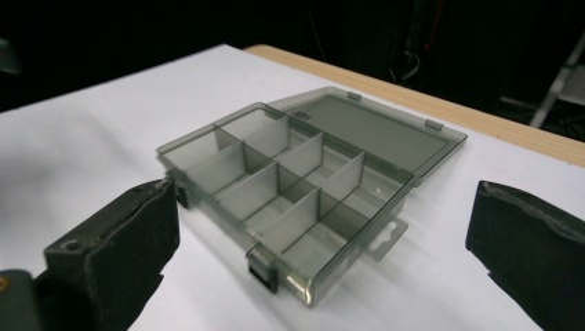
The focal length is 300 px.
pixel column 359, row 48 camera distance = 55.5 in
pixel column 199, row 155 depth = 12.4 in
depth diff pixel column 174, row 72 - pixel column 330, row 94 = 4.0 in
3D distance between pixel column 181, row 313 and pixel column 174, row 72 = 17.4 in
pixel column 300, row 185 camera range = 9.9 in
pixel column 181, row 313 depth from viewpoint = 8.0 in
